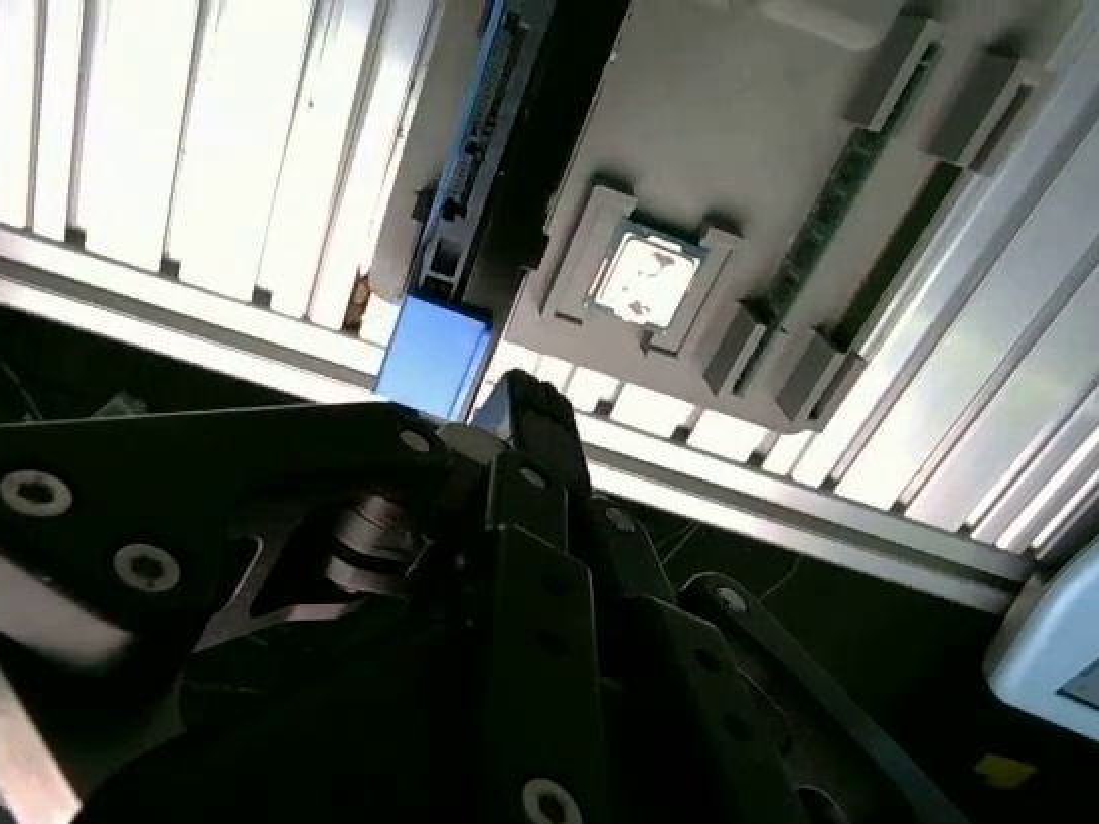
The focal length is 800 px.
Q: Compared to 0.6 in, is the square silver processor chip located at <647, 272> wider? (yes/no)
A: yes
Q: What's the camera's distance to the square silver processor chip located at <647, 272>? Give it in inches.
A: about 12.3 in
